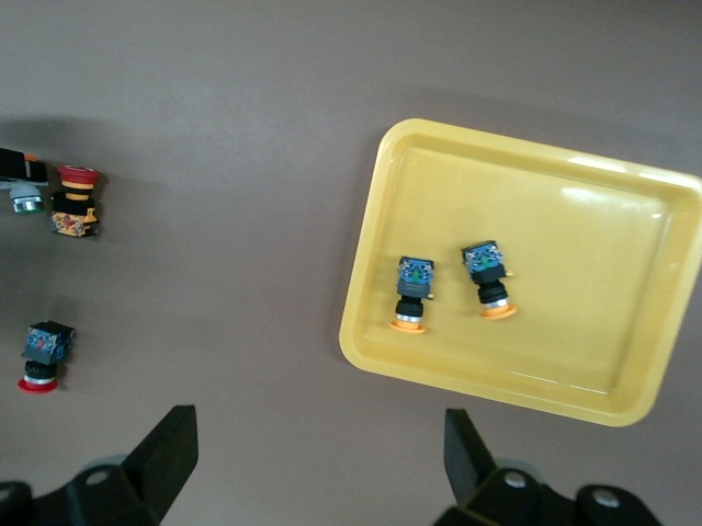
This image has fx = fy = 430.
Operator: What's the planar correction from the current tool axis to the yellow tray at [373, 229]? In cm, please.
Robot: 3.4 centimetres right, then 6.4 centimetres up
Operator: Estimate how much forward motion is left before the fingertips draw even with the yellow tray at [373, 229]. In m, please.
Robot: 0.278 metres
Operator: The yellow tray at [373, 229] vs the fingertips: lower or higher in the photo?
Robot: higher
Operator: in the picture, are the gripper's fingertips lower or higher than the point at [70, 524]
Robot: higher
